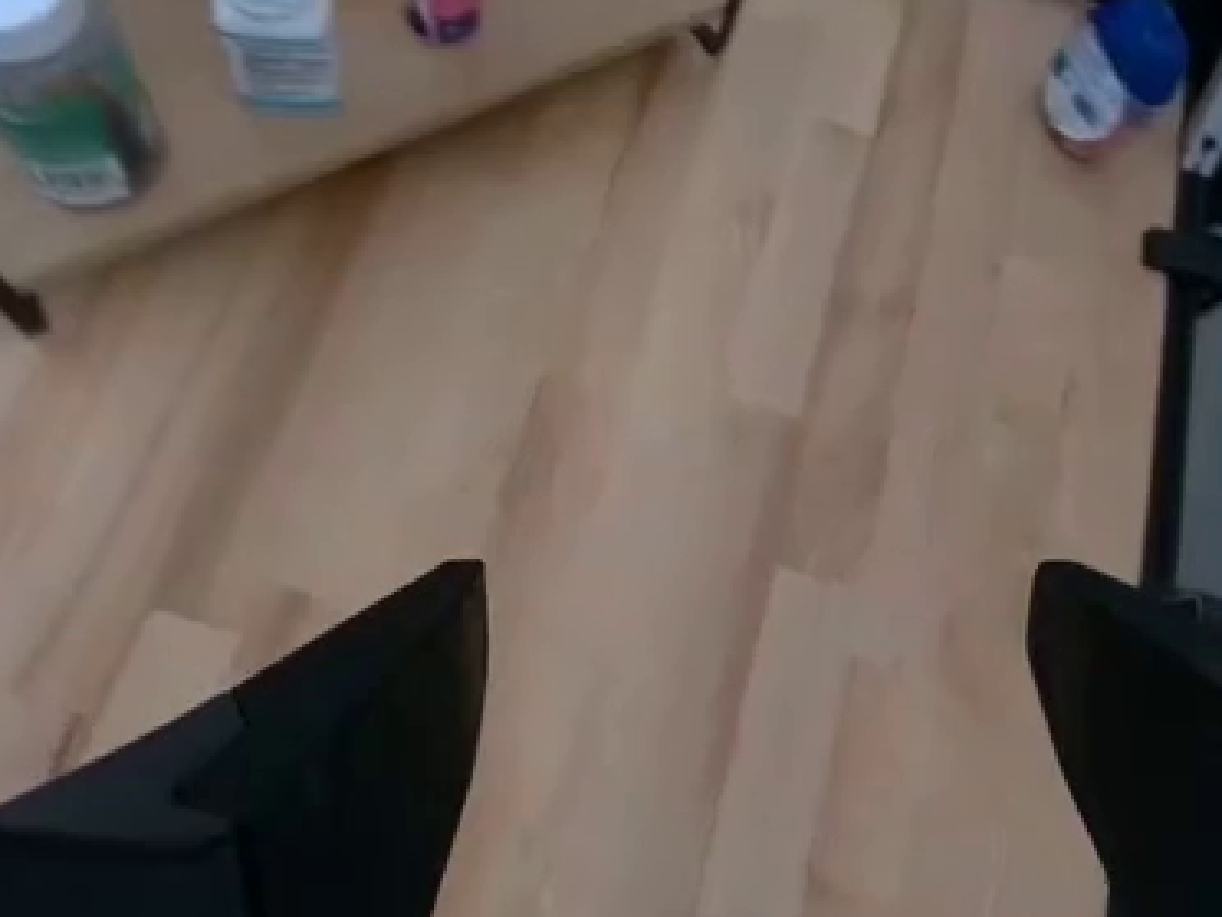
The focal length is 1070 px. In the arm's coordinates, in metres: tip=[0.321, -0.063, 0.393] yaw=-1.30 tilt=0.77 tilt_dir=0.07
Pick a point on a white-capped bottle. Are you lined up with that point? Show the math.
White-capped bottle: at (271, 1)
Going straight down, the gripper lands at: (530, 825)
Offset right in the picture ≈ -0.136 m
Offset up in the picture ≈ 0.318 m
Picture right, in the arm's axes = (cos(yaw), sin(yaw)) = (cos(-1.30), sin(-1.30)) = (0.267, -0.964)
Picture up, in the arm's axes = (-sin(yaw), cos(yaw)) = (0.964, 0.267)
Move = offset right · picture right + offset up · picture up = -0.136 · (0.267, -0.964) + 0.318 · (0.964, 0.267) = (0.270, 0.216) m
Goal = tip + move = (0.321, -0.063) + (0.270, 0.216) = (0.591, 0.153) m
Length of the move = √(0.270² + 0.216²) = 0.346 m
Lined up (within 0.02 m)? 0.346 ≥ 0.02, so no
